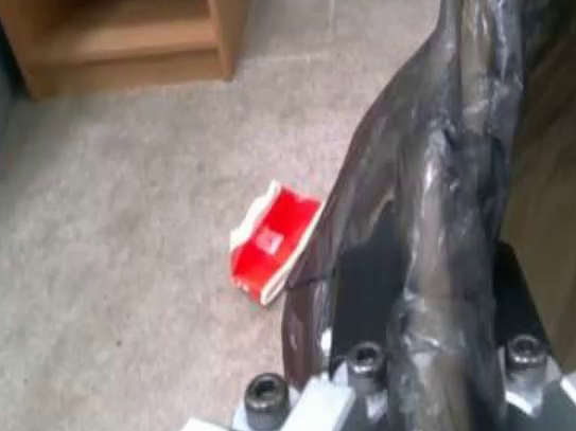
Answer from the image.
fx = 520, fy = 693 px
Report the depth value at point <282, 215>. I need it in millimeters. Around 738 millimeters.
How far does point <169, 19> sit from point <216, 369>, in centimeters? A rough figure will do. roughly 64 centimeters
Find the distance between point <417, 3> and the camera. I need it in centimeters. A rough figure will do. 114 centimeters from the camera.
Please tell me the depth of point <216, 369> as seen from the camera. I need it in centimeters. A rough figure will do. Somewhere near 65 centimeters.
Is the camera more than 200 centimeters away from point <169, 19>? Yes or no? no
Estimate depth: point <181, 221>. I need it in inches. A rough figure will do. 32 inches.
